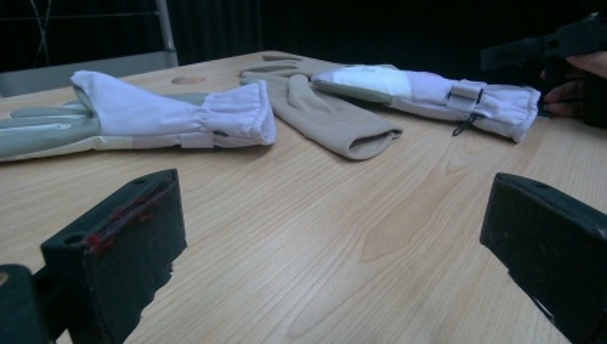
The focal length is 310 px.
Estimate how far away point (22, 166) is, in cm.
24.7
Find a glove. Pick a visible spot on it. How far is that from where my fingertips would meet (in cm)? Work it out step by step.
Where the fingertips would meet: at (331, 190), depth: about 11.2 cm
Glove: at (496, 108), depth: about 30.3 cm
Ahead = object depth - fingertip depth = 30.3 - 11.2 = 19.1 cm
Right of the fingertips: about 18.0 cm
Down from the fingertips: about -6.9 cm
Distance = sqrt(ahead^2 + right^2 + down^2) = sqrt(19.1^2 + 18.0^2 + (-6.9)^2) = 27.1 cm
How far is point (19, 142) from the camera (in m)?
0.243
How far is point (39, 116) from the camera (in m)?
0.275
